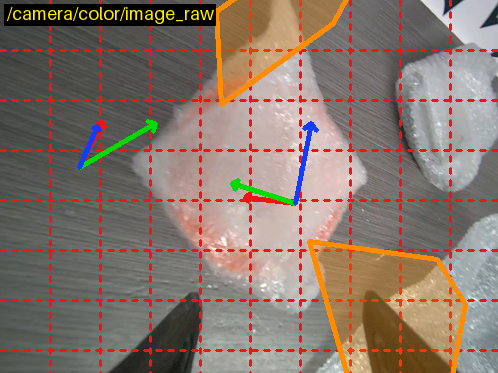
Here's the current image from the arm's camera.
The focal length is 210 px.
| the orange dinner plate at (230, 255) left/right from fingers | 3.0 centimeters left |
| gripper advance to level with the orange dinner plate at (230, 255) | 4.9 centimeters |
